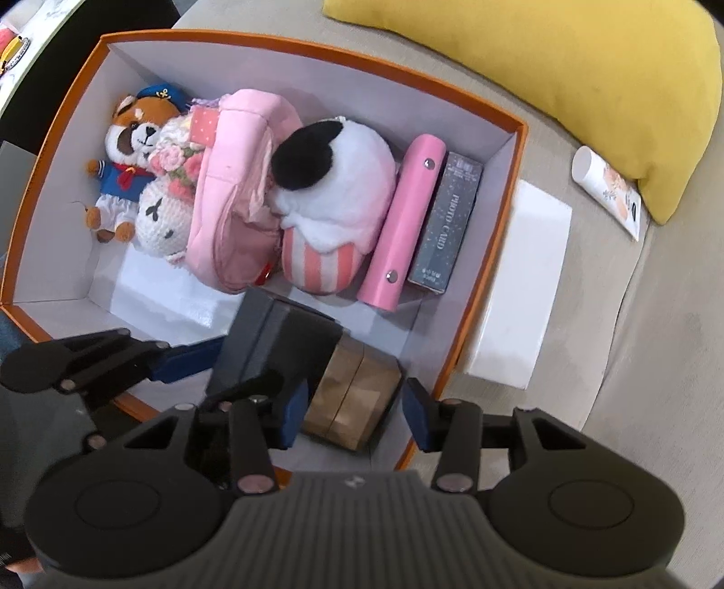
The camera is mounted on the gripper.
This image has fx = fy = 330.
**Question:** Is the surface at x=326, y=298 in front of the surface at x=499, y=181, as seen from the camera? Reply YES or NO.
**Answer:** NO

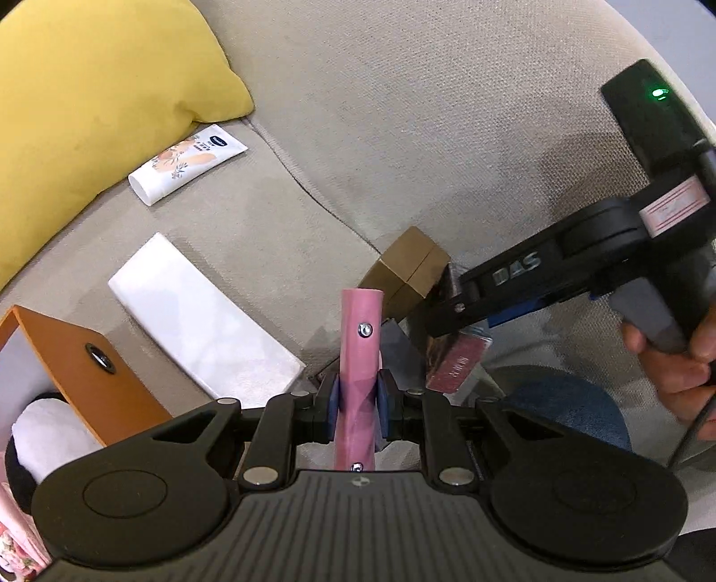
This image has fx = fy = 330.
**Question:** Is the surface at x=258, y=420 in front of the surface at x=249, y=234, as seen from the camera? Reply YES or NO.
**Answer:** YES

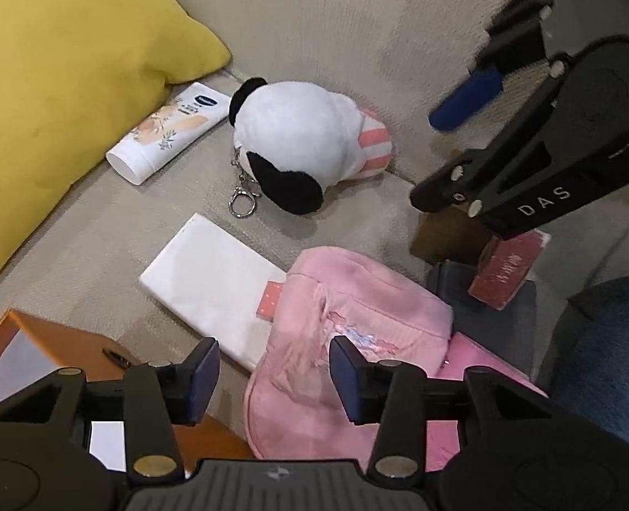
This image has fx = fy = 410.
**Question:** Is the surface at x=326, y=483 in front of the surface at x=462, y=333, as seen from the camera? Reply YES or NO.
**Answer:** YES

